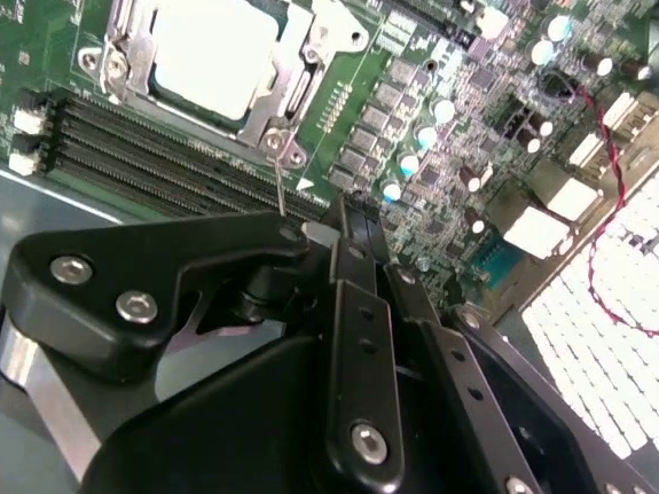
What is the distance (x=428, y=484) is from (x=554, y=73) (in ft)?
0.556

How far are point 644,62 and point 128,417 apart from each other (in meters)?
0.208

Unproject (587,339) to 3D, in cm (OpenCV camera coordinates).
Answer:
(9.4, 3.4, 16.6)

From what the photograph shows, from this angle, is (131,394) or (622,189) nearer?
(131,394)

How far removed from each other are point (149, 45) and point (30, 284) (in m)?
0.139

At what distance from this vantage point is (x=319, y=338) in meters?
0.090

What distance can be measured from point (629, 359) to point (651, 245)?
0.040 metres

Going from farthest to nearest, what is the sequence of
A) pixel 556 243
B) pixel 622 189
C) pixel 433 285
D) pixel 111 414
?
pixel 433 285, pixel 556 243, pixel 622 189, pixel 111 414

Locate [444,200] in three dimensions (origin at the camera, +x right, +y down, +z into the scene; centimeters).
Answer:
(5.4, -2.2, 21.5)

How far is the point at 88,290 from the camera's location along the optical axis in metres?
0.069

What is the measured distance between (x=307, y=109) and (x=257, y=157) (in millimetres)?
31

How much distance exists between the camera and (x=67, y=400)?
0.214ft

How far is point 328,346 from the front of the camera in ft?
0.270

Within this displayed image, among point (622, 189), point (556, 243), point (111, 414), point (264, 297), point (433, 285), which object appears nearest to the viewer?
point (111, 414)

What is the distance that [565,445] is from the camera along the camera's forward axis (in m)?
0.088

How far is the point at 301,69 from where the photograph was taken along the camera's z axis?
0.179 metres

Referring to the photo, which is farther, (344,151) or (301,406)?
(344,151)

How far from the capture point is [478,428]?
75mm

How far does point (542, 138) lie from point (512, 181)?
22mm

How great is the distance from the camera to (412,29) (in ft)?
0.579

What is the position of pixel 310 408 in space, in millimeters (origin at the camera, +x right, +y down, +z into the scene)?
(-3, 26, 73)

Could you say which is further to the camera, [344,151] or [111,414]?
[344,151]

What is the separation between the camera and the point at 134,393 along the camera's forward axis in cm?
7.0
